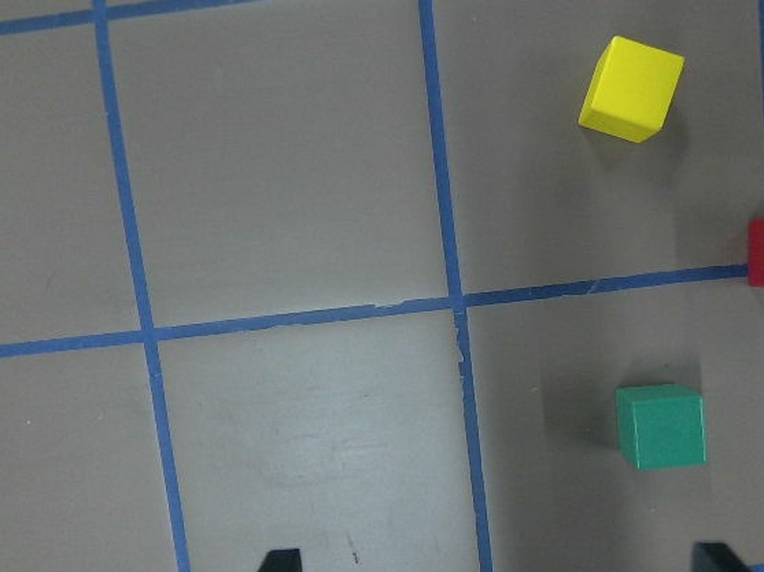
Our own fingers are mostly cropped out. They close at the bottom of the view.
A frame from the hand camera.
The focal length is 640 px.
Q1. fingertips to the yellow block at 635,76, forward component along the gripper's pointing direction only? Answer in m.
A1. Approximately 0.277m.

Q2. How far does the green block at 660,417 sit from the gripper fingertips? Answer in m.
A2. Approximately 0.305m.

Q3. Given the wrist camera frame, should the end effector be moved up or down to point directly at the yellow block at 635,76?
A3. Up.

Q4. left/right distance from the fingertips to the yellow block at 635,76
Answer in m.
A4. 0.111m to the right.

